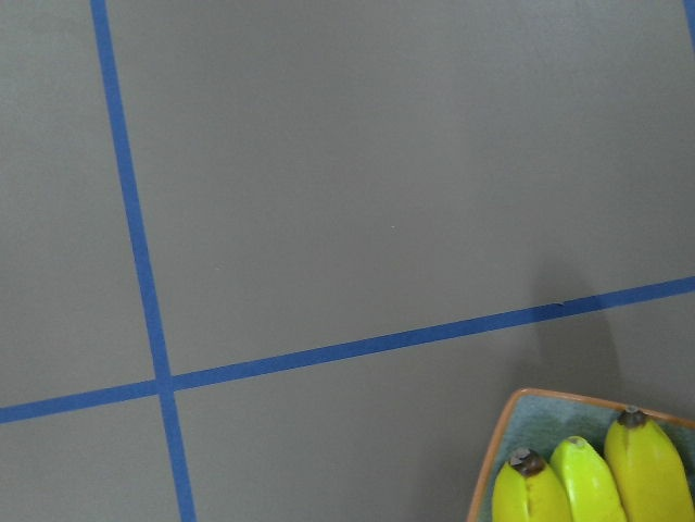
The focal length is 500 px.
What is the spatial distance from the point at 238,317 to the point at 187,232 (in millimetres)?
66

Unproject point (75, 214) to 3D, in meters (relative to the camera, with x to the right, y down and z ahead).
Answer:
(-0.181, -0.032, 0.335)

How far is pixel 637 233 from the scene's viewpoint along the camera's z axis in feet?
1.12

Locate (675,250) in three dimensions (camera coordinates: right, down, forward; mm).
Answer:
(224, -8, 343)

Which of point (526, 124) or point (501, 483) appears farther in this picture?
point (526, 124)

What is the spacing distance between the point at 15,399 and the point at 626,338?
1.341 feet

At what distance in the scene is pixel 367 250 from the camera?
33.9cm

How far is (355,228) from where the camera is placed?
339 millimetres

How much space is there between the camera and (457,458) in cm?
33.6

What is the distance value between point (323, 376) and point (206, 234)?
123 millimetres

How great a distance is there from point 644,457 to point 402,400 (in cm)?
14.0

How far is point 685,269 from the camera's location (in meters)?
0.34

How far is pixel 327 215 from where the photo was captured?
339mm

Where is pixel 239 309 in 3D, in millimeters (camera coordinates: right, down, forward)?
(-72, 31, 335)

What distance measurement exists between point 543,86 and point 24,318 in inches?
15.03

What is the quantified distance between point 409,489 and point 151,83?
1.056 ft

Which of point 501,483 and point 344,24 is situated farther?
point 344,24

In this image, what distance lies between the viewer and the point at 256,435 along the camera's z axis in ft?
1.09

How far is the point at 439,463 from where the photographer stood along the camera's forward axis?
0.34m

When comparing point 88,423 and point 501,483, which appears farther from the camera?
point 88,423

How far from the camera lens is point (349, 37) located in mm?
343
